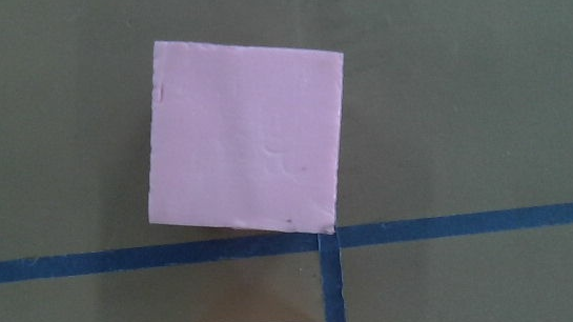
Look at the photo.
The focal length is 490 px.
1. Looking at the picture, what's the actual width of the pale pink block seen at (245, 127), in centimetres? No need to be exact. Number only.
6
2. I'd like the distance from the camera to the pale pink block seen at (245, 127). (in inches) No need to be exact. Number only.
6
